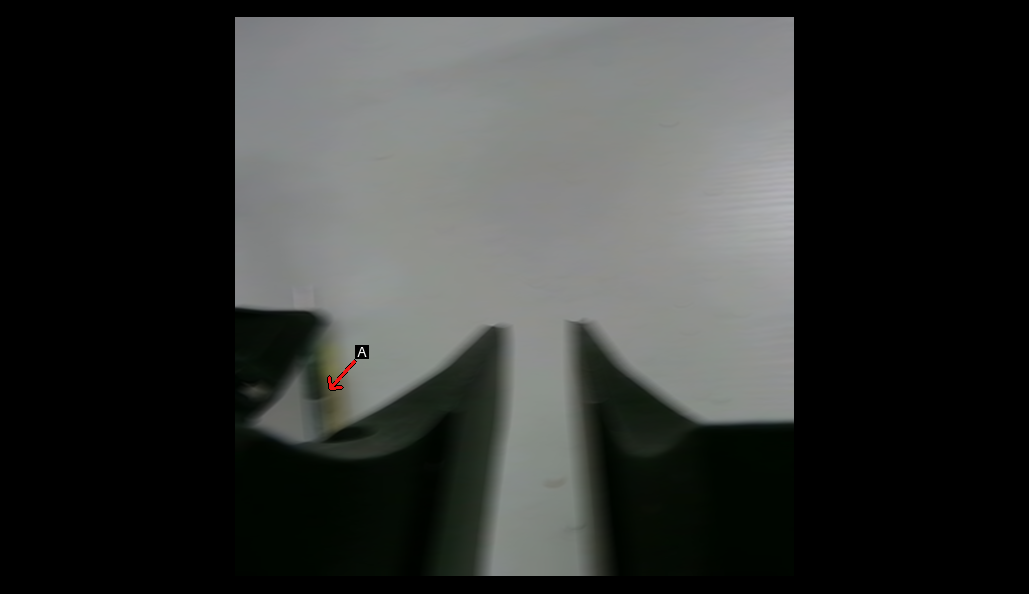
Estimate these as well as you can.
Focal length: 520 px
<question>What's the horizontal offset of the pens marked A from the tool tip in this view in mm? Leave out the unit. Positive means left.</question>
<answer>154</answer>
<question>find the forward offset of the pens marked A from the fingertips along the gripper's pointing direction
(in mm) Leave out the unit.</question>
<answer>86</answer>
